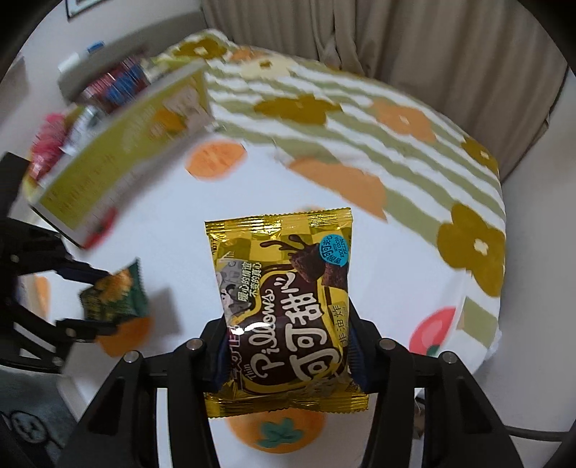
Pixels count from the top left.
Report the point-to-point distance between the yellow box near (119,151) and the point at (331,327). [millimeters]
Answer: 283 mm
how far away is the yellow box near (119,151) from the camera in this shot
[millimeters]
Answer: 188 mm
How long would a straight line from the point at (366,306) to the point at (186,310) be? [millimeters]
Answer: 166 mm
What distance is the point at (153,365) from the camera at? [millimeters]
Answer: 64 mm
Checking: how far is the point at (191,111) from the point at (112,233)? [millimeters]
Answer: 196 mm
At what distance from the camera does the point at (191,111) appear? [millimeters]
Answer: 247 mm
